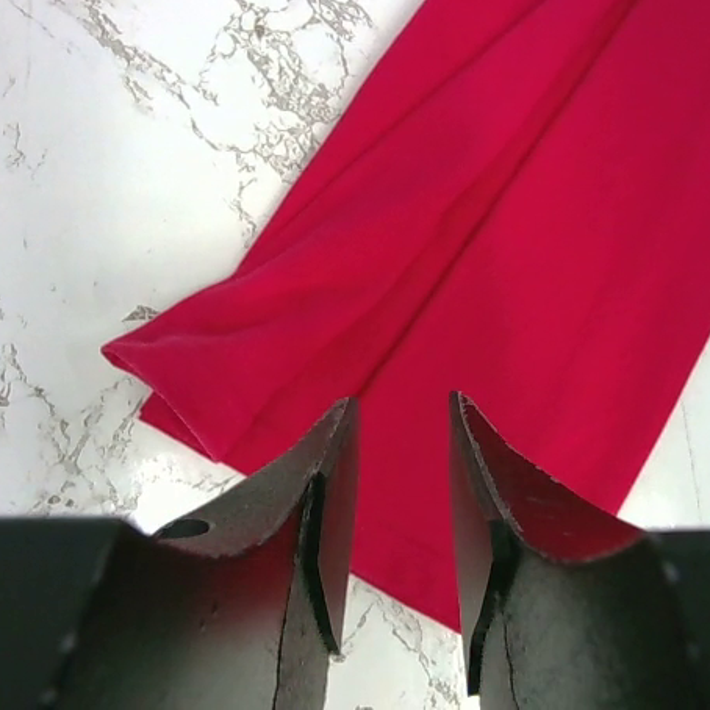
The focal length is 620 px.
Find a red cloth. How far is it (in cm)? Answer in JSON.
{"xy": [529, 213], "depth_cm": 28.6}
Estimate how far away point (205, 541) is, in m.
0.069
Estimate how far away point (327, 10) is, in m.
0.284
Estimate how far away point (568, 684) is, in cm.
5.6
